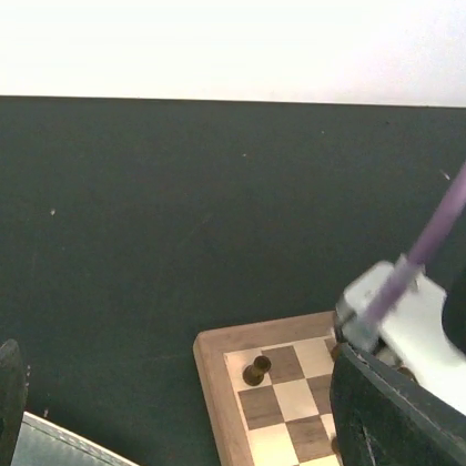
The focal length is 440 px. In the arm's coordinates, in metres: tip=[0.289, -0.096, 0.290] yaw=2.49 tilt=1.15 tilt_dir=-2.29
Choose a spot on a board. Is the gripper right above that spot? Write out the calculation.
Board: pixel (272, 426)
Going straight down, the gripper lands: below the image
Error right in the image ≈ 0.109 m
Error up in the image ≈ 0.057 m
Image right, in the arm's axes = (cos(yaw), sin(yaw)) = (cos(2.49), sin(2.49)) = (-0.795, 0.606)
Image up, in the arm's axes = (-sin(yaw), cos(yaw)) = (-0.606, -0.795)
Move = error right * image right + error up * image up = 0.109 * (-0.795, 0.606) + 0.057 * (-0.606, -0.795) = (-0.121, 0.021) m
Target = tip + move = (0.289, -0.096) + (-0.121, 0.021) = (0.168, -0.075) m
Length of the move = sqrt((-0.121)^2 + 0.021^2) = 0.123 m
Lined up (within 0.02 m)? 0.123 >= 0.02, so no
